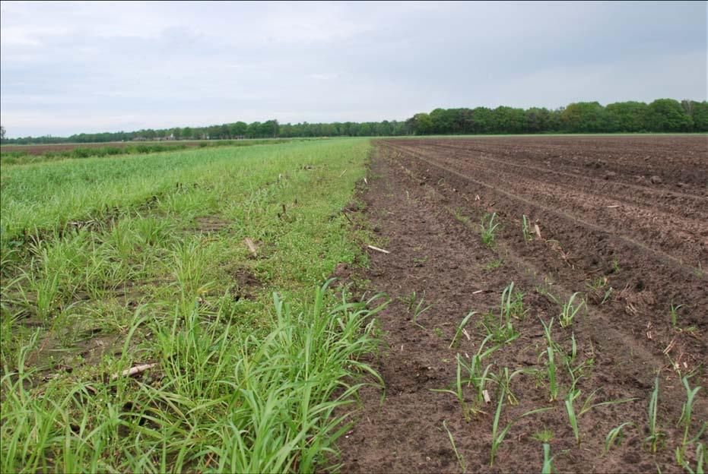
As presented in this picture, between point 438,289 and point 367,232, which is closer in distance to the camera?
point 438,289

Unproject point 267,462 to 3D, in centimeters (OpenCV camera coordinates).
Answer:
(-30, 79, 157)

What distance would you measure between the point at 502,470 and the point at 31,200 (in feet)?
28.5

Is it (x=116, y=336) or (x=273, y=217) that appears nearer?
(x=116, y=336)

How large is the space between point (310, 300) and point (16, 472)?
209 centimetres

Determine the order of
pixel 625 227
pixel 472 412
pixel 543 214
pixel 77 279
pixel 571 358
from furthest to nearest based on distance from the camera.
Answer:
pixel 543 214 > pixel 625 227 > pixel 77 279 > pixel 571 358 > pixel 472 412

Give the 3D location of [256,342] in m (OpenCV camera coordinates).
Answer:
(-0.54, 0.59, 2.49)

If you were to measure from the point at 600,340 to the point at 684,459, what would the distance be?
120 cm

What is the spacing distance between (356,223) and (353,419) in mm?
4293

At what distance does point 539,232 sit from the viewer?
5.45 m

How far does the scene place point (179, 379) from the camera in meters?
2.25

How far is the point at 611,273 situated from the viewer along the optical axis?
420cm

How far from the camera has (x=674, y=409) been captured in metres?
2.22

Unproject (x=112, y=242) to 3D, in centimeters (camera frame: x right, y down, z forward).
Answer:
(-252, 6, 466)

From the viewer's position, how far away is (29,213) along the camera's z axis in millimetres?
5598

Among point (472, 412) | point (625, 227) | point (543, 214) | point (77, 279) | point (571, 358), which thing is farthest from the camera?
point (543, 214)

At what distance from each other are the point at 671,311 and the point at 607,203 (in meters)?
4.14

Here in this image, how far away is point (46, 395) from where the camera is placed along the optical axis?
2.03m

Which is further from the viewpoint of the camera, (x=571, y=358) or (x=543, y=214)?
(x=543, y=214)

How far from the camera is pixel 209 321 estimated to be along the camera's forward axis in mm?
2969

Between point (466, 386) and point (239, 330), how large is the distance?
1.44 m

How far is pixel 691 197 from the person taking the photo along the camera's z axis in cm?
674

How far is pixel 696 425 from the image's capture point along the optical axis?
2086mm
